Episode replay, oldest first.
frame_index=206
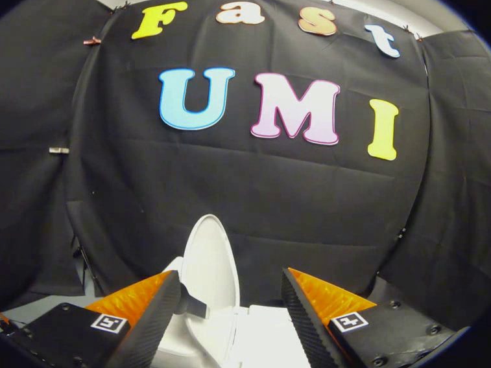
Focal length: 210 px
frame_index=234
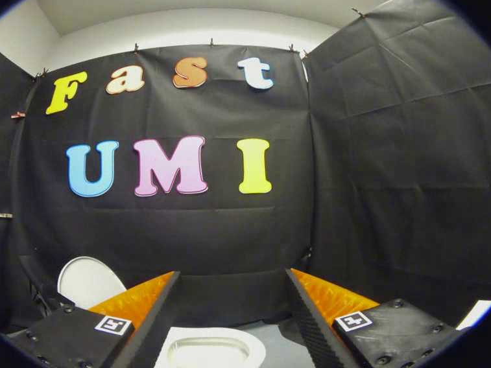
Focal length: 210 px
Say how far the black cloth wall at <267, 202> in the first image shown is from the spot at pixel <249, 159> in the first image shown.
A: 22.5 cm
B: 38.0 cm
A
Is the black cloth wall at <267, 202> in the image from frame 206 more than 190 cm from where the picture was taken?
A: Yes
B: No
B
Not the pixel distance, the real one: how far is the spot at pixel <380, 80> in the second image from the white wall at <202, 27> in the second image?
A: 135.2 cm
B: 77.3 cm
A
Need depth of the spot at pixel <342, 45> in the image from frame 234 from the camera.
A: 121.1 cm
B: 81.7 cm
B
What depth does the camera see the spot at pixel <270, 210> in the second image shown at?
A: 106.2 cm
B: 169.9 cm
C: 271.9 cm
A
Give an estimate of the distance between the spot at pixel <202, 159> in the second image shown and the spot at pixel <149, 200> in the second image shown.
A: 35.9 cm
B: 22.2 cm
A
